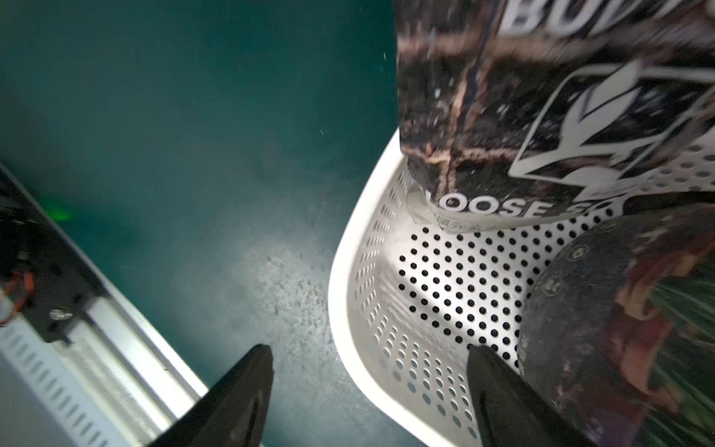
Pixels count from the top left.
How far into the scene is point (68,363), counting from the camera? I need it in centimeters. Answer: 25.0
Which is more close to camera, point (468,406) or point (99,339)? Answer: point (468,406)
Tell me the distance from the camera to point (111,283). I need it in centimeters. Answer: 25.5
What distance separates point (121,18) from the camera? I need it in centimeters. Answer: 27.2
Please tell me the depth of point (142,398) as seen from the camera. I need it in centimeters. Answer: 24.5
Give me the depth of point (104,304). I need it in centimeters. Answer: 25.2
